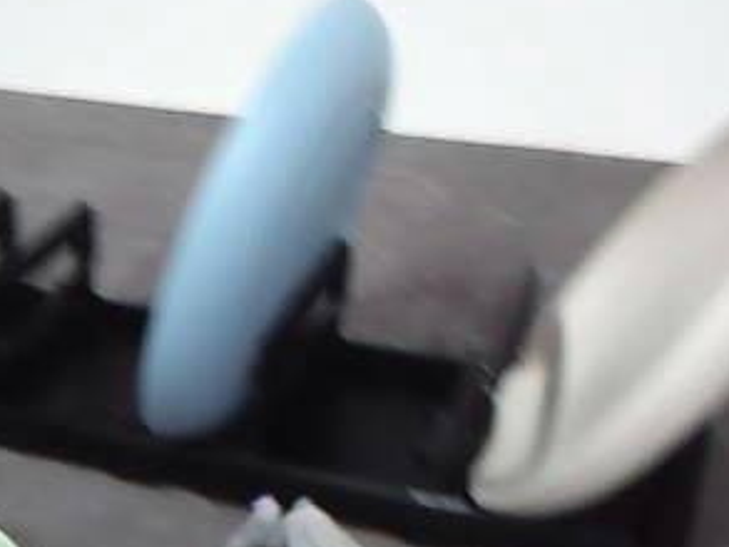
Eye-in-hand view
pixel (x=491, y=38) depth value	30.9 in
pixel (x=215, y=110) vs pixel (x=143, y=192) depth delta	5.1 in
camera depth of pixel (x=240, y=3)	32.2 in
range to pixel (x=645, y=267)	19.6 in
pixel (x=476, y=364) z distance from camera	19.2 in
